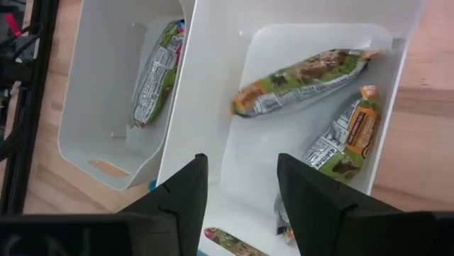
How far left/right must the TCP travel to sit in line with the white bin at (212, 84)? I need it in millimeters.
Left: 23 millimeters

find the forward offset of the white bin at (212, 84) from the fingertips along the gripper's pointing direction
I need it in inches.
4.1 inches

